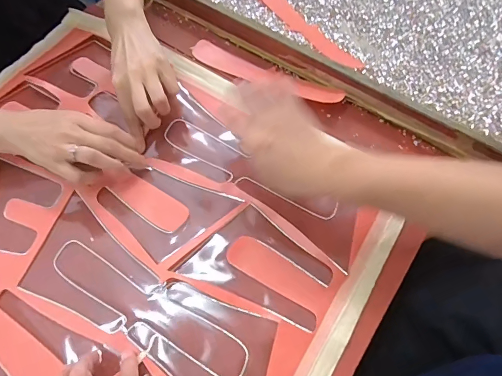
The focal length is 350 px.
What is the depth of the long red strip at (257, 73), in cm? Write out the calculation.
Edge pixels: (191, 47), (337, 102)
Real size ≈ 22.2 cm
Apparent size = √((337 - 191)² + (102 - 47)²) = 156 px
Depth = focal length · real size / apparent size = 350 · 22.2 / 156 = 49.8 cm
